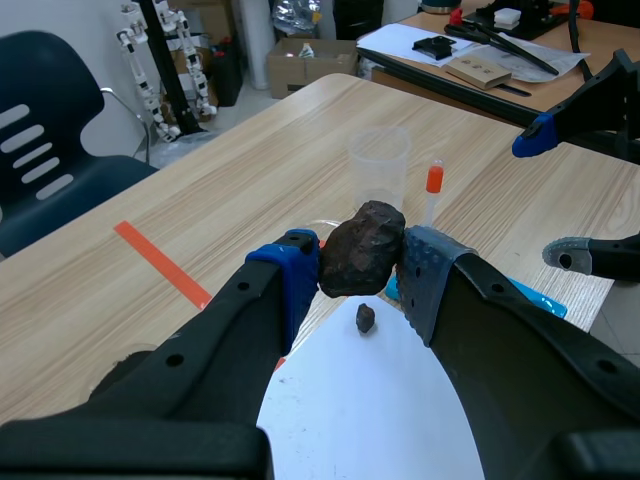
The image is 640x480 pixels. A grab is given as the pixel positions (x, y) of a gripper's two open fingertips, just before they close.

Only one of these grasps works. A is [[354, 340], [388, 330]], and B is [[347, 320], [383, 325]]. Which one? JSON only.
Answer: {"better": "B", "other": "slips"}

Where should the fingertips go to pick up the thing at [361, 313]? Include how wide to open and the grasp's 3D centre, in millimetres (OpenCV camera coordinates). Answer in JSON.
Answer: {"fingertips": [[347, 313], [381, 331]], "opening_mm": 39, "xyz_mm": [41, 76, 396]}

